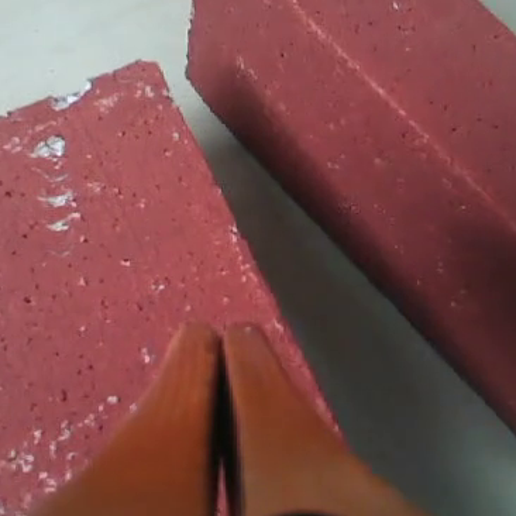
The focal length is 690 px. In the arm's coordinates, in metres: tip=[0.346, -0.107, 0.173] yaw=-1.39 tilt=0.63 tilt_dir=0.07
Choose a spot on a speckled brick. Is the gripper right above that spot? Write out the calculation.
Speckled brick: at (33, 296)
Going straight down, the gripper lands at: (179, 381)
Gap right in the picture ≈ -0.047 m
Gap up in the picture ≈ 0.024 m
Picture right, in the arm's axes = (cos(yaw), sin(yaw)) = (cos(-1.39), sin(-1.39)) = (0.180, -0.984)
Picture up, in the arm's axes = (-sin(yaw), cos(yaw)) = (0.984, 0.180)
Move = gap right × picture right + gap up × picture up = -0.047 × (0.180, -0.984) + 0.024 × (0.984, 0.180) = (0.015, 0.051) m
New position = tip + move = (0.346, -0.107) + (0.015, 0.051) = (0.361, -0.056) m
Distance to move = √(0.015² + 0.051²) = 0.053 m
Lined up (within 0.02 m)? 0.053 ≥ 0.02, so no
